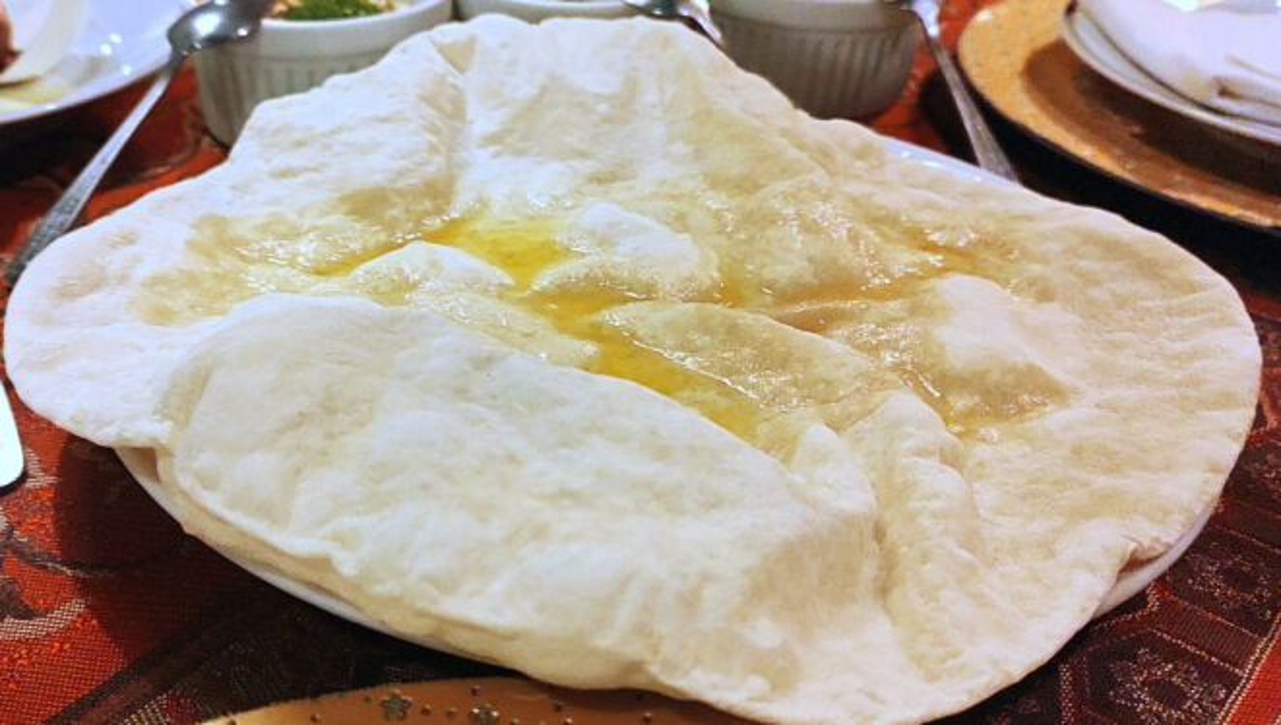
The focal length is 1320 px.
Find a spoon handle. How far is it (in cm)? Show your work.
Location: (969, 115)
Edge pixels: (927, 24), (1016, 183)
Size in pixels = sqrt((1016 - 927)^2 + (183 - 24)^2) = 182 px
Physical size ≈ 7.2 cm
Distance from the camera = focal length * physical size / size in pixels = 1320 * 7.2 / 182 = 52.2 cm
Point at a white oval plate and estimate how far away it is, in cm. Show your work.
Location: (334, 603)
Edge pixels: (171, 510), (1210, 510)
Size in pixels = 1210 - 171 = 1039 px
Physical size ≈ 25.6 cm
Distance from the camera = focal length * physical size / size in pixels = 1320 * 25.6 / 1039 = 32.5 cm
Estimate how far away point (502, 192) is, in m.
0.443
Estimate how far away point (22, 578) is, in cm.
34.2
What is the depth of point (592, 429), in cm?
32.7
